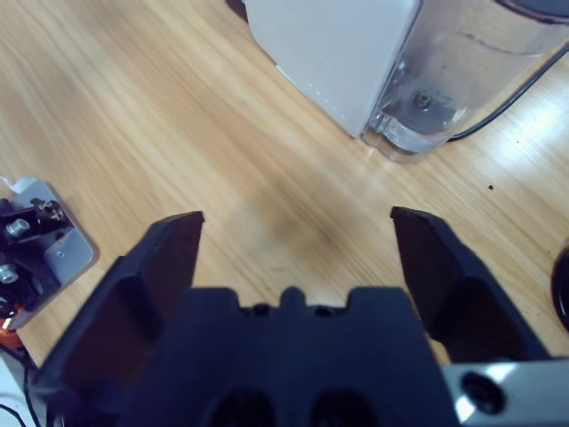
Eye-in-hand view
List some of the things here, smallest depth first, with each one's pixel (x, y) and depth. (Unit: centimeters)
- white coffee machine: [404, 76]; 19.2 cm
- black round object: [8, 301]; 22.5 cm

